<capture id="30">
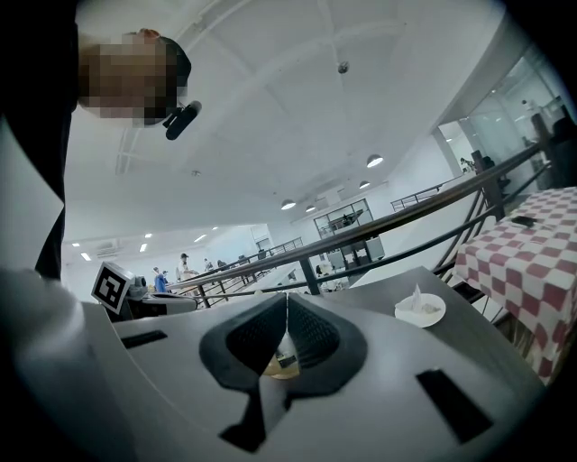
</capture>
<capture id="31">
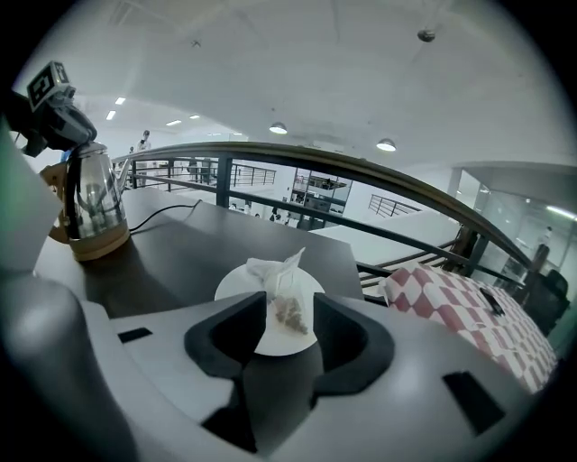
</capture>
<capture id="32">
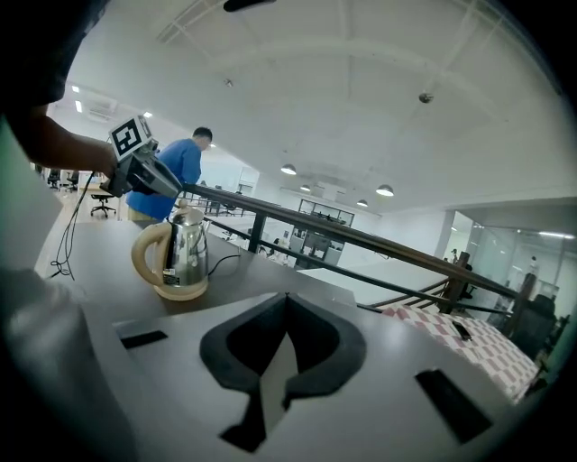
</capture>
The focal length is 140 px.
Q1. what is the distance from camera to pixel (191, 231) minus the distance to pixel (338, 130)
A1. About -2.89 m.

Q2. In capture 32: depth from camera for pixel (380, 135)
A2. 2.72 m from the camera.

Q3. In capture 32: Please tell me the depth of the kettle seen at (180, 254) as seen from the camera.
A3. 0.26 m from the camera.

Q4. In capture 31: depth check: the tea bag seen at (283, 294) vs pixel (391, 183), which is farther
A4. Looks like pixel (391, 183).

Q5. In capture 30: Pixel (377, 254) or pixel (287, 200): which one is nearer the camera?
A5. Closer: pixel (287, 200)

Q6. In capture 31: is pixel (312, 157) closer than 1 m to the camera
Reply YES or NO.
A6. YES

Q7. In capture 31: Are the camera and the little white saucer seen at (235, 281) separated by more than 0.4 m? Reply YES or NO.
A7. NO

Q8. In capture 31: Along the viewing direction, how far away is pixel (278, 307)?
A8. The camera is 0.16 m from pixel (278, 307).

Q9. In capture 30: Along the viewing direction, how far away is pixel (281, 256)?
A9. Depth: 0.90 m.

